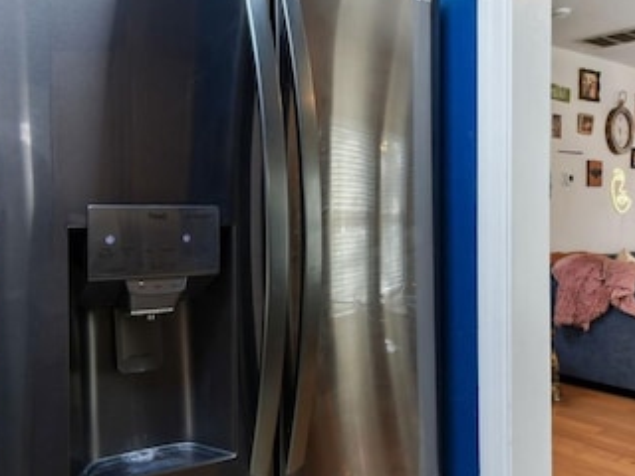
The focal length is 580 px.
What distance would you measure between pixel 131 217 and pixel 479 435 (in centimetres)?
90

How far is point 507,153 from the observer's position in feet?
4.09

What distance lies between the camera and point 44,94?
29.1 inches

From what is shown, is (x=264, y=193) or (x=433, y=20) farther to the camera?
(x=433, y=20)

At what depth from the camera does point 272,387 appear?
0.95m

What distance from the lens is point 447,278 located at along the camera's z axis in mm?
1367

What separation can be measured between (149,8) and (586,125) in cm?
541

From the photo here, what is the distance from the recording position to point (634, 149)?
20.1 ft

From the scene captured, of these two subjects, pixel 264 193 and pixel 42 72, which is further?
pixel 264 193

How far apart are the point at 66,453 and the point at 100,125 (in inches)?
18.3

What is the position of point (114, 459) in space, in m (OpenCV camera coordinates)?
(-0.32, 0.35, 0.89)

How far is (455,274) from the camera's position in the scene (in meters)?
1.36

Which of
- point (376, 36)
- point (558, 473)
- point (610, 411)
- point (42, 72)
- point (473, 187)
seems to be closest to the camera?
point (42, 72)

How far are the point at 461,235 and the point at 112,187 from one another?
2.67 feet

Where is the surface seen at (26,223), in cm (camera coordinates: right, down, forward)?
(-39, -2, 73)

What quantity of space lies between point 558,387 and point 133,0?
4.00m

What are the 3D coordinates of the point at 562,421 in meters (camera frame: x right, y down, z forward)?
(1.35, 1.03, 3.64)

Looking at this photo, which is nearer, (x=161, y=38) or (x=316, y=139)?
(x=161, y=38)

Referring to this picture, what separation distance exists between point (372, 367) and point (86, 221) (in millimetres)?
601

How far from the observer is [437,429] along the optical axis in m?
1.27

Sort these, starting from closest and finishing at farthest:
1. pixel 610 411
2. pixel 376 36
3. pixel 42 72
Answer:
1. pixel 42 72
2. pixel 376 36
3. pixel 610 411

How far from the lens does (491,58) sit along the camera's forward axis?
1.24 metres

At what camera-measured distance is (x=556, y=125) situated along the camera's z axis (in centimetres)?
515
